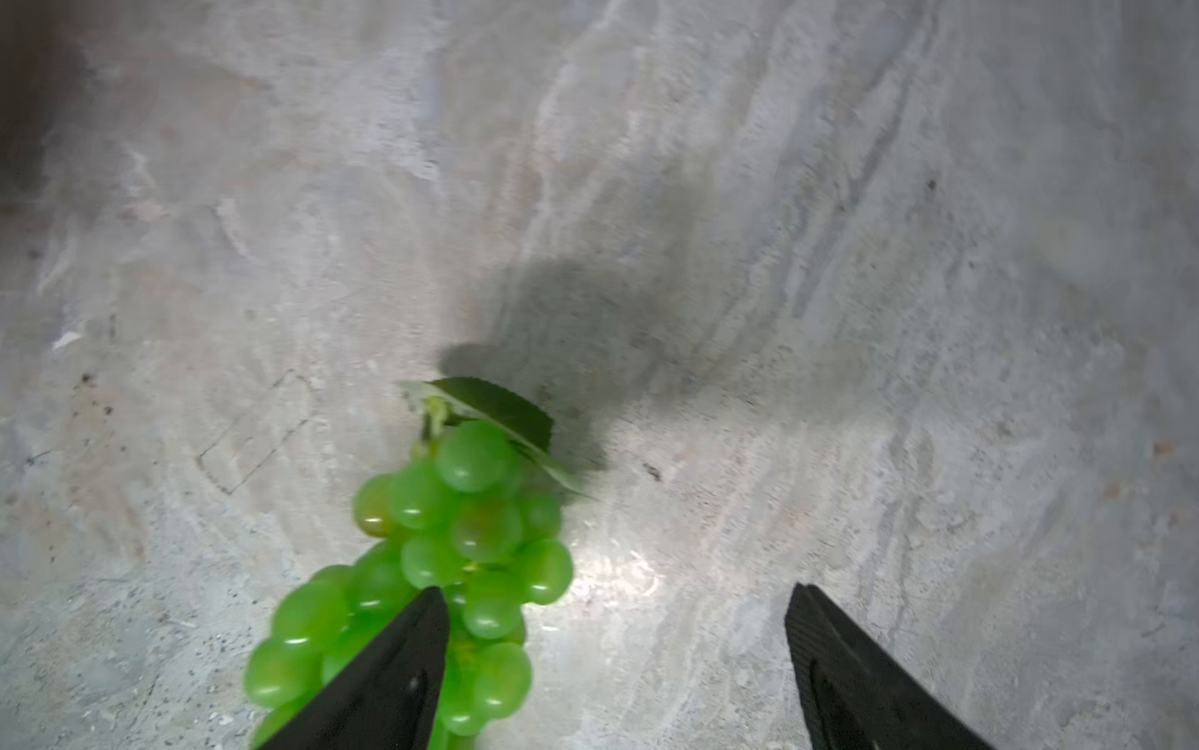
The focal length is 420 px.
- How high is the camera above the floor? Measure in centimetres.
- 16.7 centimeters
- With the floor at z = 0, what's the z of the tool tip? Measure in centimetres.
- 7.6 centimeters
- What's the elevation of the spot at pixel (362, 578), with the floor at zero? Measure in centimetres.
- 4.4 centimeters
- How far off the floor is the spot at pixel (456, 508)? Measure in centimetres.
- 5.1 centimeters
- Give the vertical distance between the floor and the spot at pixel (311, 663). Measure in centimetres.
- 5.6 centimeters
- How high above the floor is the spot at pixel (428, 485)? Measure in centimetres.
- 5.1 centimeters
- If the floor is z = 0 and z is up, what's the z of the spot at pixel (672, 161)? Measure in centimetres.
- 0.0 centimeters
